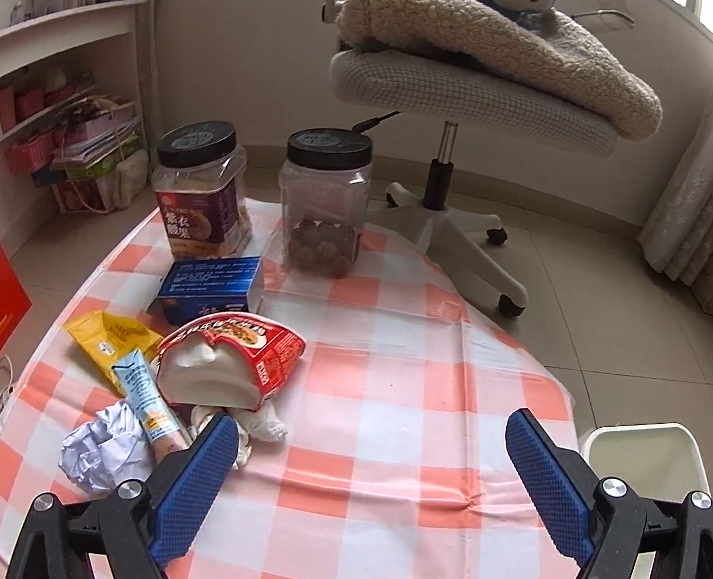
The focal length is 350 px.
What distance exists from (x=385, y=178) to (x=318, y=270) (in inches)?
36.55

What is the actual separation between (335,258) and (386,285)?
6.9 centimetres

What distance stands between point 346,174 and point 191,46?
1131 mm

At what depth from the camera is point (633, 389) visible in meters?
0.64

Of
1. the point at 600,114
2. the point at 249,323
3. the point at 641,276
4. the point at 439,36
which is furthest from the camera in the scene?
the point at 641,276

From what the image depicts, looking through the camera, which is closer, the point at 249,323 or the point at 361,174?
the point at 249,323

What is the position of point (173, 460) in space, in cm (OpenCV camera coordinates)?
(-5.1, 4.6, 7.9)

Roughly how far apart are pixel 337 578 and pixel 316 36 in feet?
4.21

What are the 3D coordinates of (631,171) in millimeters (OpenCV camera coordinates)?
(1077, -502, 1028)

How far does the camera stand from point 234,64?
3.266 ft

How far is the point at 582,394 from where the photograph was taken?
62.8cm

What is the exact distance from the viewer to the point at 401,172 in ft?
4.04

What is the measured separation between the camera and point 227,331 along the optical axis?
261mm

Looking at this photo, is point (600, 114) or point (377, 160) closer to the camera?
point (600, 114)

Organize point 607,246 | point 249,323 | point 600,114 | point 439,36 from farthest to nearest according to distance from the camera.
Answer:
point 607,246 → point 600,114 → point 439,36 → point 249,323

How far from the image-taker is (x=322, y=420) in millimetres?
290

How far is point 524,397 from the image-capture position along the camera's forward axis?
0.32 metres

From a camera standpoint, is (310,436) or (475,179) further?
(475,179)

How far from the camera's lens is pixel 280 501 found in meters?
0.23

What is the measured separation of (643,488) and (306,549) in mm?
468

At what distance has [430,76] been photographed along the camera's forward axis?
1.197 feet

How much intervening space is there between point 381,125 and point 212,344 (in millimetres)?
1100

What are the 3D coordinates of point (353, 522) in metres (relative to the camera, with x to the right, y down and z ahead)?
(-0.004, 0.176, 0.224)
